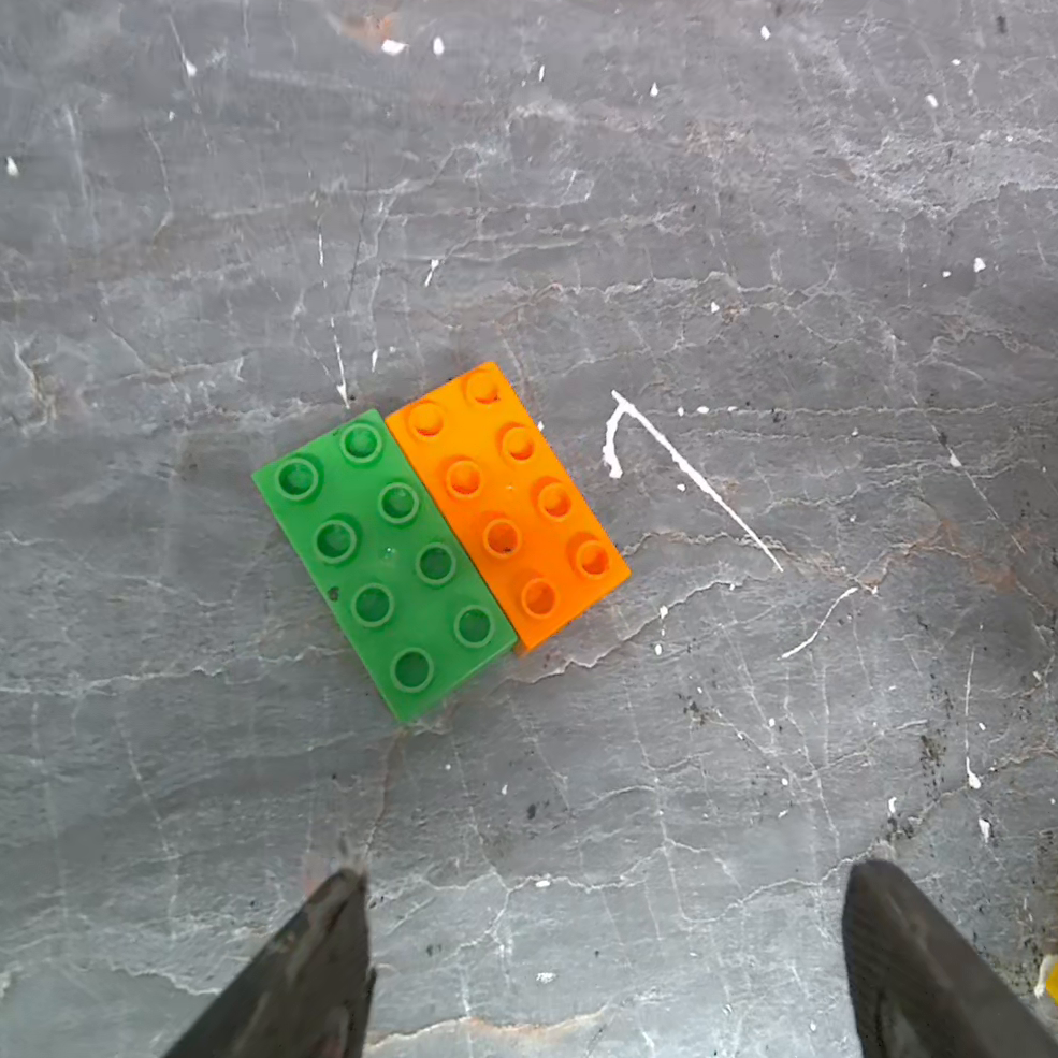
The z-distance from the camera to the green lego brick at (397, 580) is 16.5 centimetres.
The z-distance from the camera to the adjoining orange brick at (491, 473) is 17.7 centimetres.
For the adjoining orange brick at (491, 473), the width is 3.1 centimetres.
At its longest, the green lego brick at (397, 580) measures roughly 6.3 centimetres.
